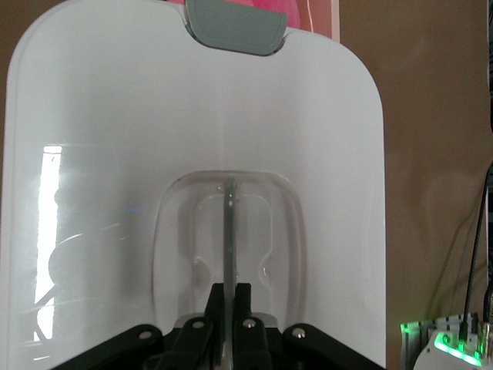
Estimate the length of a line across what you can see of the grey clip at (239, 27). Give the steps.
Real size ≈ 6.6 cm
Opposite edges: (188, 19), (282, 34)
Apparent size = √((282 - 188)² + (34 - 19)²) = 95 px
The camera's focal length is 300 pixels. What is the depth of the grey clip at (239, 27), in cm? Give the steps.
Depth = focal length · real size / apparent size = 300 · 6.6 / 95 = 20.8 cm
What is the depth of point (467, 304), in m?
0.637
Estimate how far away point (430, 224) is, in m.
0.609
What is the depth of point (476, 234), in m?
0.656
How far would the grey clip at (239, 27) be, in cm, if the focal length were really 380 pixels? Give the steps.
Depth = focal length · real size / apparent size = 380 · 6.6 / 95 = 26.4 cm
